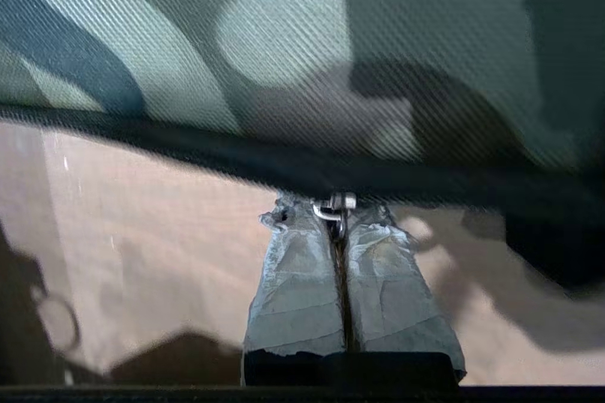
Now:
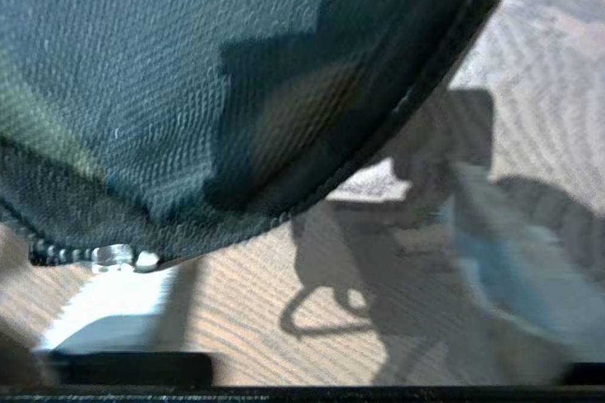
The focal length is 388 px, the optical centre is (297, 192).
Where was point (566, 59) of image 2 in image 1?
out of view
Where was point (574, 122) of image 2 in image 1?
out of view
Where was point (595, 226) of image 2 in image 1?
out of view
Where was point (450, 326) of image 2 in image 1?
out of view
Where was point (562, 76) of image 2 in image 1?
out of view
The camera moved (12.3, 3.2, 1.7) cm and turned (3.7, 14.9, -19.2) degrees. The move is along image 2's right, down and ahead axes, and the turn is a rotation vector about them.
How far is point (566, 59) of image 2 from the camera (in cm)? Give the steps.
In image 1: out of view, so can't triangulate
Estimated depth ≈ 19.0 cm
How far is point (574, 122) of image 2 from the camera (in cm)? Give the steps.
In image 1: out of view, so can't triangulate
Estimated depth ≈ 19.6 cm
